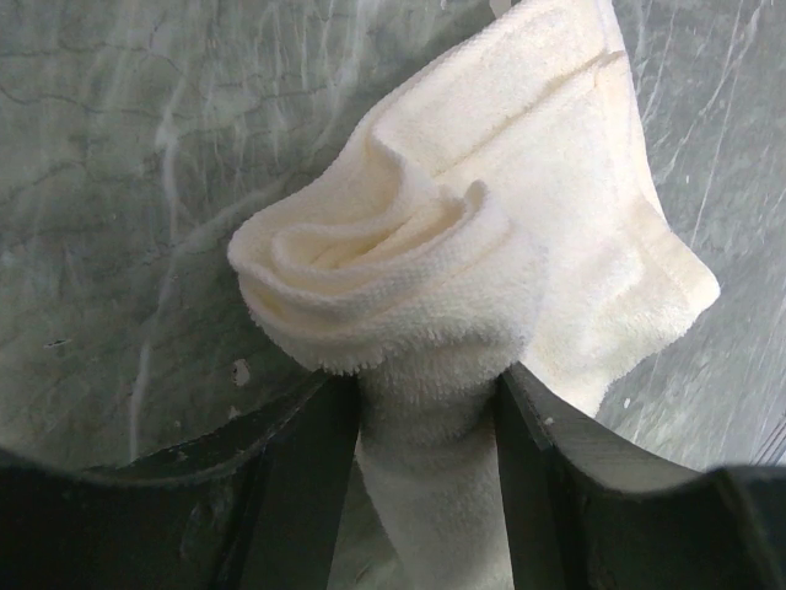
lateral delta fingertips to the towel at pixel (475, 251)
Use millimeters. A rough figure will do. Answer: 13 to the right
